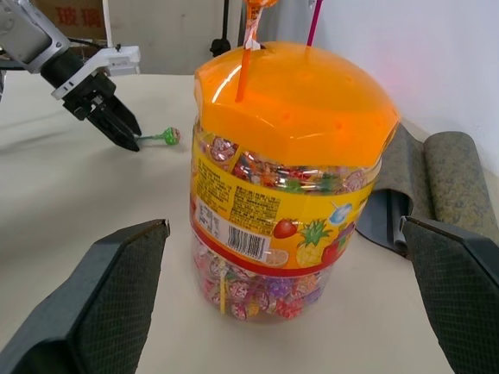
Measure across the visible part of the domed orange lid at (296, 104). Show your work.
True span ~ 13.3 cm
Opposite edges: (203, 66), (388, 141)
Span in pixels = sqrt((388 - 203)**2 + (141 - 66)**2) = 200 px
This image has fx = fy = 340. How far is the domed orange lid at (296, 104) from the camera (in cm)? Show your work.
Distance from the camera = focal length * true span / span in pixels = 340 * 13.3 / 200 = 22.6 cm
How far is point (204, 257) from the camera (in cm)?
28.2
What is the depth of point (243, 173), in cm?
20.8
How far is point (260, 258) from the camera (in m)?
0.241
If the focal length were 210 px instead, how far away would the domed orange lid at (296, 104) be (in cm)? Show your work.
Distance from the camera = focal length * true span / span in pixels = 210 * 13.3 / 200 = 14.0 cm
